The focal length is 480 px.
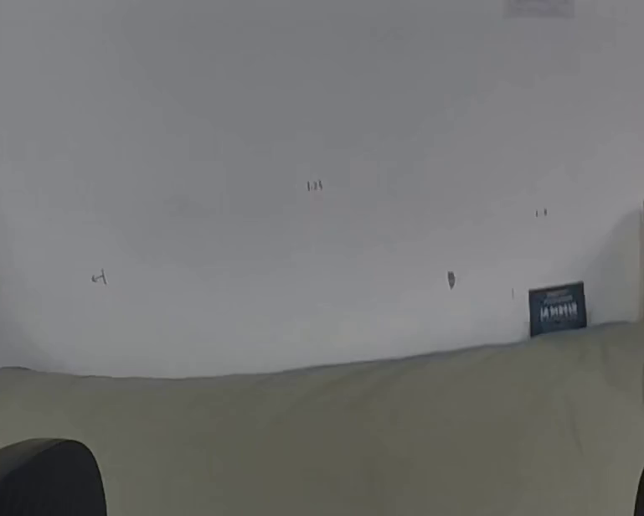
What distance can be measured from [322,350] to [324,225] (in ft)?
1.105

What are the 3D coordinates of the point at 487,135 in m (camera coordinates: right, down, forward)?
(0.436, -0.323, 1.175)

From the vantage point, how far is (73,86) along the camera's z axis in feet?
3.911

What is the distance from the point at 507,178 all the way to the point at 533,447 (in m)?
0.740

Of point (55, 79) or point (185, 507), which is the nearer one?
point (185, 507)

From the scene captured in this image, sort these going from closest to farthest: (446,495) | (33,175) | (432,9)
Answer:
(446,495), (432,9), (33,175)

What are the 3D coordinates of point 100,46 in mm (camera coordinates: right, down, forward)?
(-640, -577, 1172)

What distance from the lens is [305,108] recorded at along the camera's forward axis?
3.875 feet

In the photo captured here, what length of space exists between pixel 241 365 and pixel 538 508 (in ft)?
2.949

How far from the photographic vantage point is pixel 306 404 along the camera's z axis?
3.269 feet

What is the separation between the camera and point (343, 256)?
1.236m

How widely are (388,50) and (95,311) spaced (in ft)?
3.569

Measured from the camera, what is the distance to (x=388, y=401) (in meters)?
0.961

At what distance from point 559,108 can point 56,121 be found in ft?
4.688

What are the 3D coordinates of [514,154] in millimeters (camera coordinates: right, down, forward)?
(514, -274, 1180)

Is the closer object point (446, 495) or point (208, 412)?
point (446, 495)

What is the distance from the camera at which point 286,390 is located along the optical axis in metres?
1.073

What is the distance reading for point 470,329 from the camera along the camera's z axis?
1.256 metres

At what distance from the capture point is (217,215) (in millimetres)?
1231

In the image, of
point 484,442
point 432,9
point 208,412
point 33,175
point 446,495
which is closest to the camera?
point 446,495

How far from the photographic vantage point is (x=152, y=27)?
3.806ft

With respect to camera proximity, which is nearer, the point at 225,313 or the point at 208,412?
the point at 208,412

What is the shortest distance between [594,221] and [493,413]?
70.1 cm
